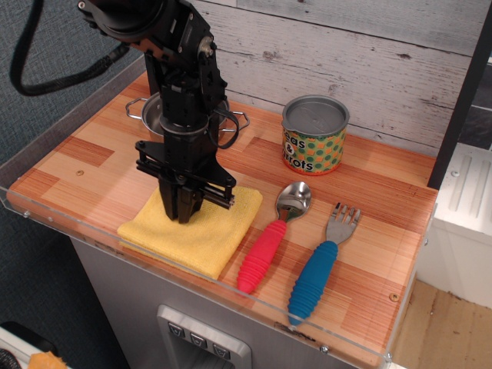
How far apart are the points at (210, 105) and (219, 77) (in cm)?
2.3
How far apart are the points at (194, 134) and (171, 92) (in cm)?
3.8
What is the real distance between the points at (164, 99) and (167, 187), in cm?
9.0
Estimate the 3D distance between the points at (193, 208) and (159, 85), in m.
0.118
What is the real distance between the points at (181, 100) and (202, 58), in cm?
4.4
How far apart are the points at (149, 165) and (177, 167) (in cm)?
4.0
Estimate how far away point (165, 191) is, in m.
0.429
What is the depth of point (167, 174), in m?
0.421
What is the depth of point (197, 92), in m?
0.356
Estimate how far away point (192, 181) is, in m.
0.416
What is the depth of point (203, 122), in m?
0.383
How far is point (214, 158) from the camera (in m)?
0.421
